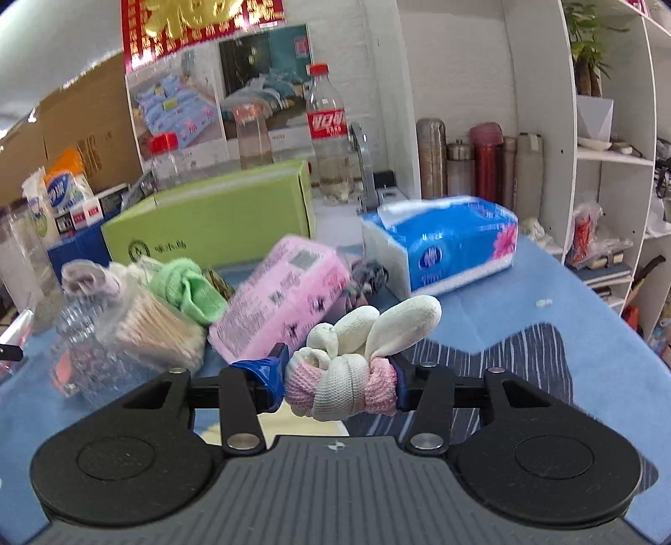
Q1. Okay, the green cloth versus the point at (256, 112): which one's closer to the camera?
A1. green cloth

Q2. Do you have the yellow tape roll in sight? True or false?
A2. false

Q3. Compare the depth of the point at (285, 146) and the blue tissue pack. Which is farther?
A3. point at (285, 146)

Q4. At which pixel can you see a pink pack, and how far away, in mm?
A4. (285, 293), 209 millimetres

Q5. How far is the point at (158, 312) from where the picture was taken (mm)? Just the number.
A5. 217

